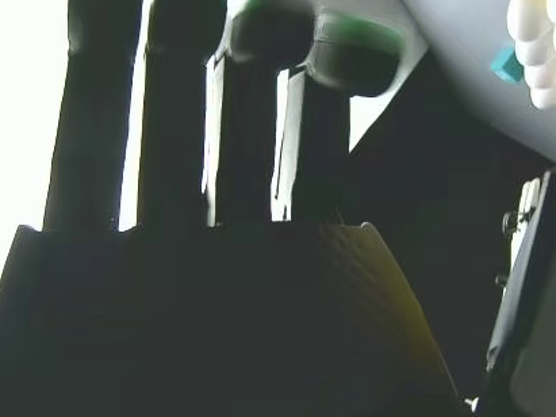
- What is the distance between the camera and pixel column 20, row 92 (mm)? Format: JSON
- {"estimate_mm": 430}
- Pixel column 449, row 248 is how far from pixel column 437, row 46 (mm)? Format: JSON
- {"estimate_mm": 366}
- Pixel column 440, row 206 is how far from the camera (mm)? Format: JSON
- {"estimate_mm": 795}
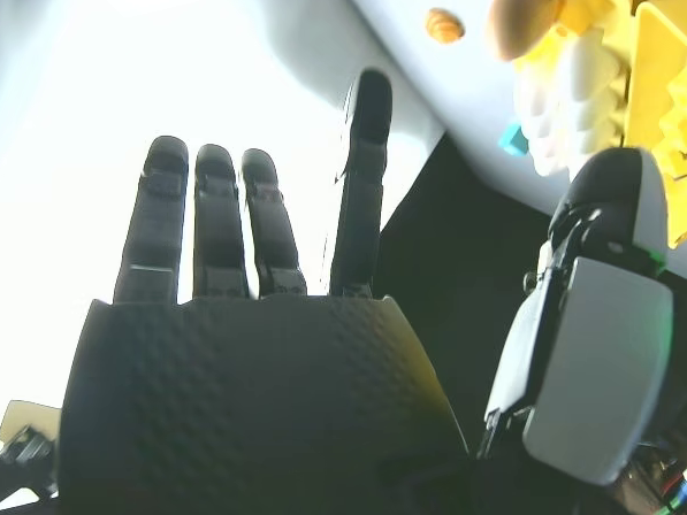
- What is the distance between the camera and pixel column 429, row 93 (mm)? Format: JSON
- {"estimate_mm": 559}
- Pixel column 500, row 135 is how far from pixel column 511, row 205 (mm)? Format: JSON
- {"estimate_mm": 279}
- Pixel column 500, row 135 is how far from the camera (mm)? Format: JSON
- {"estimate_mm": 546}
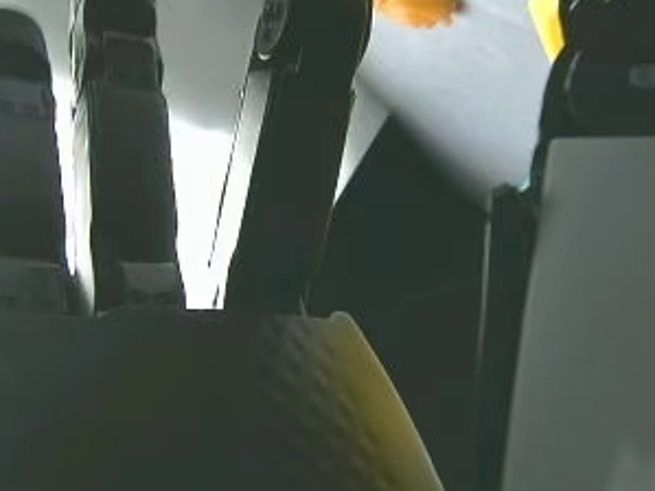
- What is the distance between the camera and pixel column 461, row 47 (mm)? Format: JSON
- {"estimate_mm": 321}
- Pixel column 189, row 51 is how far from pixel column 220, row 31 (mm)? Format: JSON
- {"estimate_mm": 24}
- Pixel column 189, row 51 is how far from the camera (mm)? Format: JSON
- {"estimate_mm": 381}
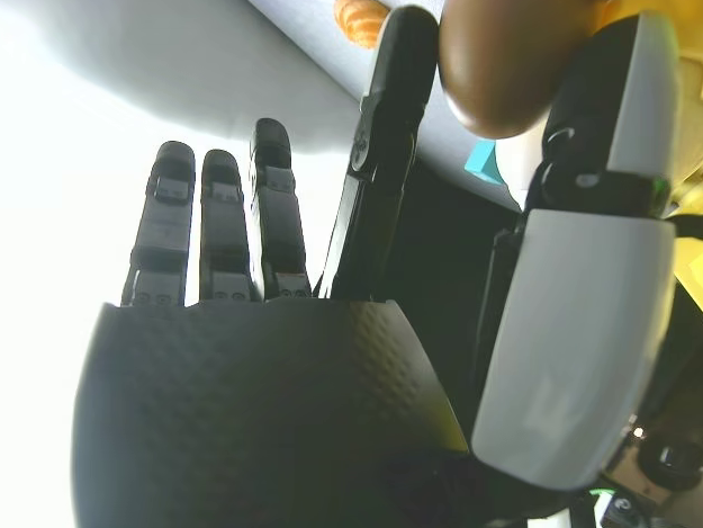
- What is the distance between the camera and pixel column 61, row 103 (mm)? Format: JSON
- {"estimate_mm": 232}
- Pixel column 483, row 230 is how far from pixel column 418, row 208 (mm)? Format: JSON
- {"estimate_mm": 131}
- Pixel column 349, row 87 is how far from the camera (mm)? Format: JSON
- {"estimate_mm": 379}
